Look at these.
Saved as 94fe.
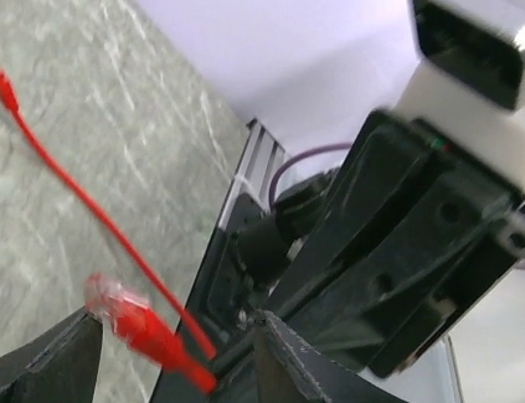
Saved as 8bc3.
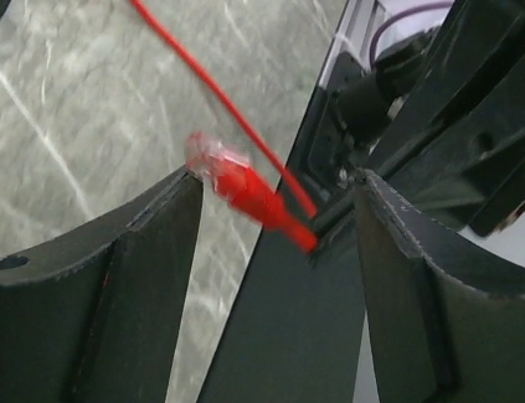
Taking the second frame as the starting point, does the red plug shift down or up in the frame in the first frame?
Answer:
Down
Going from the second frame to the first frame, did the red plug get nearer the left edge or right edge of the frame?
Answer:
Left edge
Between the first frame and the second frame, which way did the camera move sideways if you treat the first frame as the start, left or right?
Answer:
Left
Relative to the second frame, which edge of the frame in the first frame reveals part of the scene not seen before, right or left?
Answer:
Right
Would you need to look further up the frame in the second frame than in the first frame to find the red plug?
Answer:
Yes
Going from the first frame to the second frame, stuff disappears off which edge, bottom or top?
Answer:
Top
